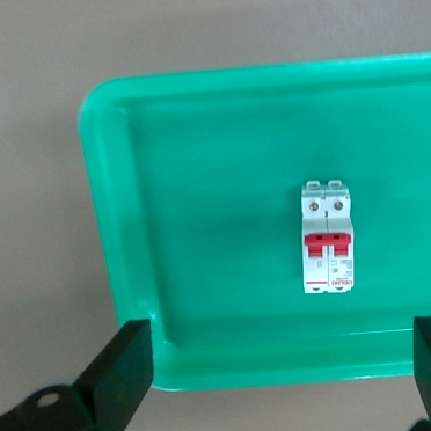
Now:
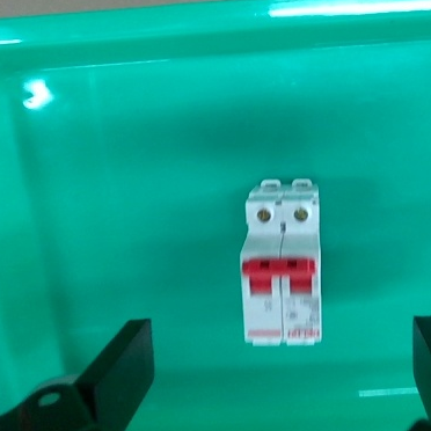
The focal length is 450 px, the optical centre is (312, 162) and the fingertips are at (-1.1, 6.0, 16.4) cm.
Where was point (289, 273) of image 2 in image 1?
[334, 244]
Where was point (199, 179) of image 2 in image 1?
[263, 180]
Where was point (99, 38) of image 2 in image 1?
[199, 90]
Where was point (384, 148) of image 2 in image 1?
[391, 158]
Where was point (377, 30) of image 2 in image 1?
[386, 79]
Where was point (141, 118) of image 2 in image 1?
[222, 139]
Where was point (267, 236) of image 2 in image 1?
[316, 220]
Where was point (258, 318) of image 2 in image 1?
[313, 272]
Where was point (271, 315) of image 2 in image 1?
[321, 270]
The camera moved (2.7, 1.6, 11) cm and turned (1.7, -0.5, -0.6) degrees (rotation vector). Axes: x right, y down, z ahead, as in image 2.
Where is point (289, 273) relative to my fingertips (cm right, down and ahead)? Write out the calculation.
Match in image 1: (334, 244)
Lens distortion: small
With the camera's turn undone = (334, 244) rotated by (-1.7, 0.5, 0.6) degrees = (337, 258)
Parallax in x = 337 − 289 = 48 px
Pixels from centre = 337 − 312 = 25 px
Depth = (focal length × move right − pixels from centre × move ahead) ÷ parallax = (450 × 2.7 − 25 × 11) ÷ 48 = (1215 − 275) ÷ 48 = 940 ÷ 48 = 19.6 cm
Right of the camera = (x − centre x) × depth ÷ focal length = (289 − 312) × 19.6 ÷ 450 = -1.0 cm
Down from the camera = (y − centre y) × depth ÷ focal length = (273 − 162) × 19.6 ÷ 450 = 4.8 cm
Offset = (right, down, depth) − fingertips = (-1.0, 4.8, 19.6) − (-1.1, 6.0, 16.4) = (0.1, -1.2, 3.2) cm
Would the fingertips close on that exact spot? no
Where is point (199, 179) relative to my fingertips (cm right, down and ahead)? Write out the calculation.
Match in image 1: (263, 180)
Lens distortion: small
With the camera's turn undone = (263, 180) rotated by (-1.7, 0.5, 0.6) degrees = (267, 193)
Parallax in x = 267 − 199 = 68 px
Pixels from centre = 267 − 312 = -45 px
Depth = (focal length × move right − pixels from centre × move ahead) ÷ parallax = (450 × 2.7 − (-45) × 11) ÷ 68 = (1215 − (-495)) ÷ 68 = 1710 ÷ 68 = 25.1 cm
Right of the camera = (x − centre x) × depth ÷ focal length = (199 − 312) × 25.1 ÷ 450 = -6.3 cm
Down from the camera = (y − centre y) × depth ÷ focal length = (179 − 162) × 25.1 ÷ 450 = 0.9 cm
Offset = (right, down, depth) − fingertips = (-6.3, 0.9, 25.1) − (-1.1, 6.0, 16.4) = (-5.2, -5.1, 8.7) cm
Would the fingertips close on that exact spot? no
